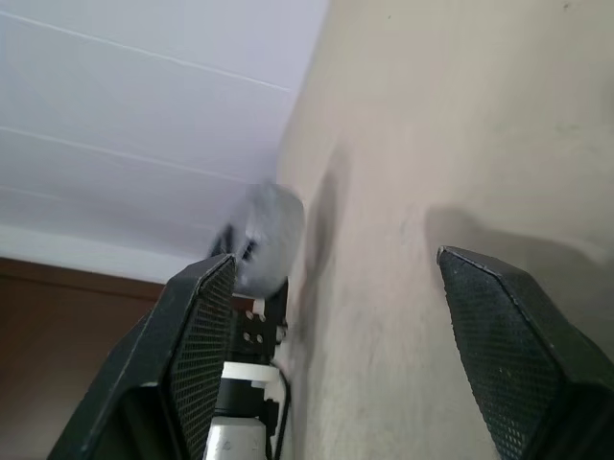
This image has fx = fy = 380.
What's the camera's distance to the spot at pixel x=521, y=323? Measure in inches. around 2.6 in
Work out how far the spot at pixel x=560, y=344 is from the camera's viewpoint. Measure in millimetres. around 60 mm
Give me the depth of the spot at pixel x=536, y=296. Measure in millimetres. around 69 mm
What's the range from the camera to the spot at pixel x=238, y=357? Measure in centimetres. around 27.1 cm
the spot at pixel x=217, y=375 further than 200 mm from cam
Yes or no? no
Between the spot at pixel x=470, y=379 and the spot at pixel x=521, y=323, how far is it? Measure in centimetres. around 2.4 cm
